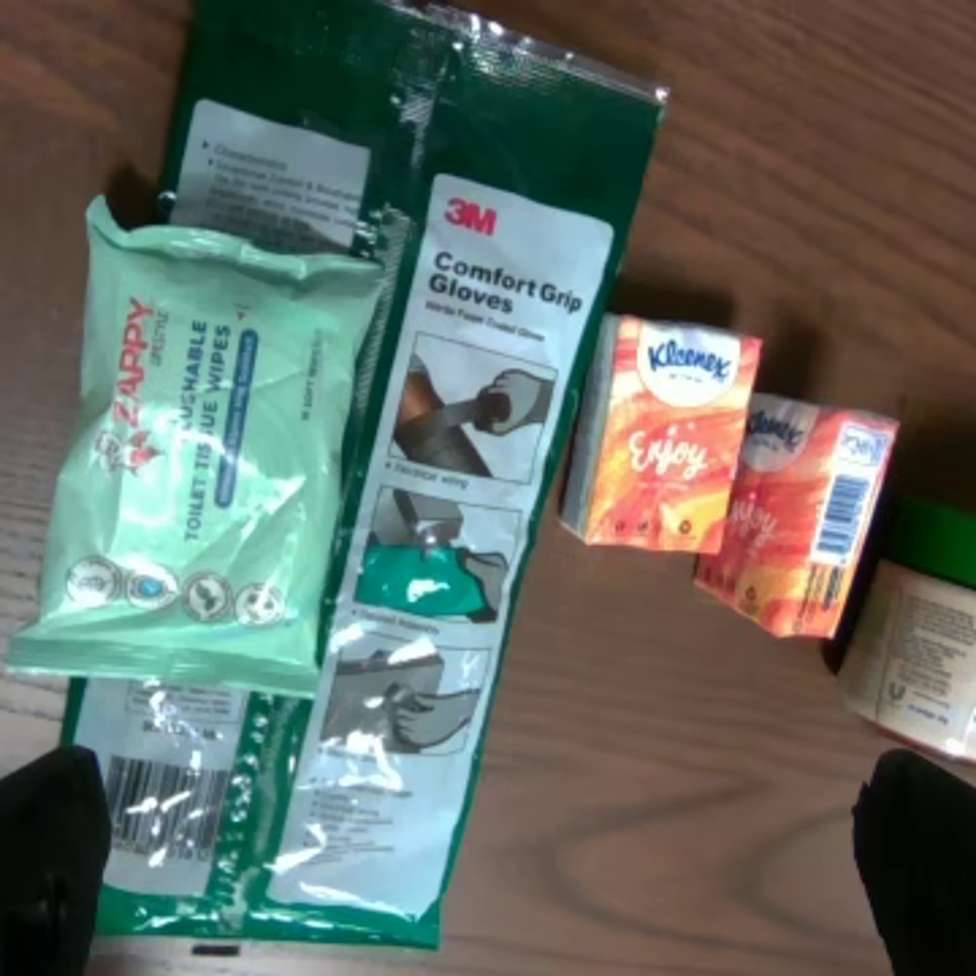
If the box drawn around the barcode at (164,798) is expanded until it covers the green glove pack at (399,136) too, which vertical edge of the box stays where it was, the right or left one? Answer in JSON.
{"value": "left"}
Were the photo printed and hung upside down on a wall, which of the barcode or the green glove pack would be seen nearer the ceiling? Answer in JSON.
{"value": "the barcode"}
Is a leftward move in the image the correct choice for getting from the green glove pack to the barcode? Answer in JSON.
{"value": "yes"}
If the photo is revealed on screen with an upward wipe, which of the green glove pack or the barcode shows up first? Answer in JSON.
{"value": "the barcode"}
